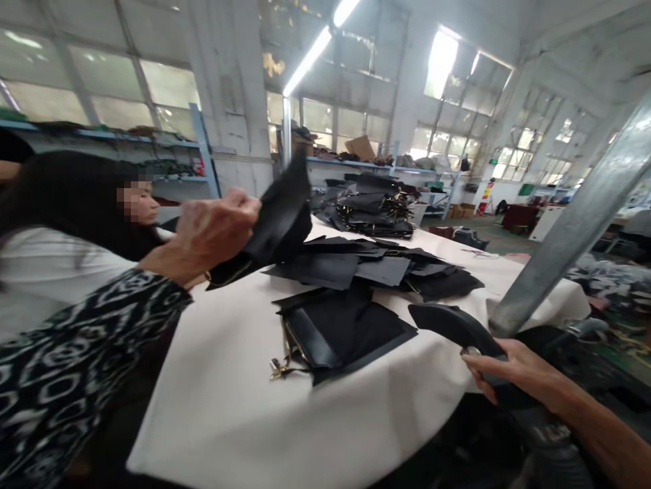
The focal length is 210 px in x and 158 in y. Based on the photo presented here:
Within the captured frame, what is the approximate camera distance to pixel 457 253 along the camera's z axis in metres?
0.904

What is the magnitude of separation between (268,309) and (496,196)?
724.0cm

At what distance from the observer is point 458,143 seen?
4.715 meters

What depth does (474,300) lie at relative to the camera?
1.631 ft

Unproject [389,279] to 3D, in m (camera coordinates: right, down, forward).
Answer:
(0.164, 0.120, 0.516)

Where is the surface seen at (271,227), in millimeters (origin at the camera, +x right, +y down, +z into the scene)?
(-81, -34, 354)

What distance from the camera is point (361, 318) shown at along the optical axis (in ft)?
1.520

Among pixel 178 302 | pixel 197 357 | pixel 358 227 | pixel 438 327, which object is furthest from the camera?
pixel 358 227

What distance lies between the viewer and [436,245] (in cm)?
100.2

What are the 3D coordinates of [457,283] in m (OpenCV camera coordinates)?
(0.391, 0.155, 0.562)

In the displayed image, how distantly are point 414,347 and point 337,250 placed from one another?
1.312 ft

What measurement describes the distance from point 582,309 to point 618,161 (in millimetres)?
884

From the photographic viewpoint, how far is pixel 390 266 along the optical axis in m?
0.571

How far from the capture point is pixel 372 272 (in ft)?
1.828

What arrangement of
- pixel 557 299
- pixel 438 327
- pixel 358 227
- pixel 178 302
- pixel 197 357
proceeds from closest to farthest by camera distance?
pixel 178 302
pixel 438 327
pixel 197 357
pixel 557 299
pixel 358 227

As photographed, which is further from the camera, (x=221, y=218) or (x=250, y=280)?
(x=250, y=280)

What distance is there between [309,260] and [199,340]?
13.20 inches

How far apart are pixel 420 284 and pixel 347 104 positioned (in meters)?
3.856

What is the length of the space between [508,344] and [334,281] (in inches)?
15.61

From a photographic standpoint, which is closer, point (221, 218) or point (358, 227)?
point (221, 218)

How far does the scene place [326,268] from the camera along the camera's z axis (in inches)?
23.77

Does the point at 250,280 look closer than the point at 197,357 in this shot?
No

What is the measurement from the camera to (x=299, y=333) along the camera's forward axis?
1.434ft
